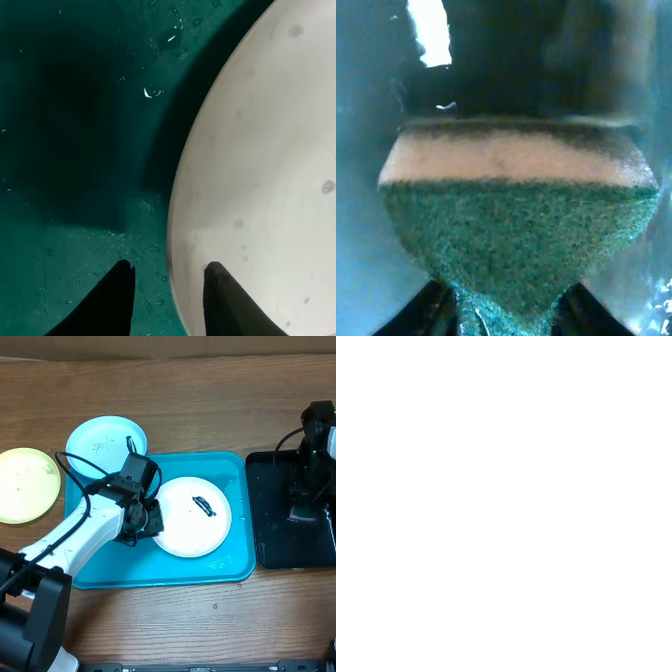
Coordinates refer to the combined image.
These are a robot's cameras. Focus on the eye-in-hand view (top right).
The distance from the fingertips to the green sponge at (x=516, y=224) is 4.0 centimetres.
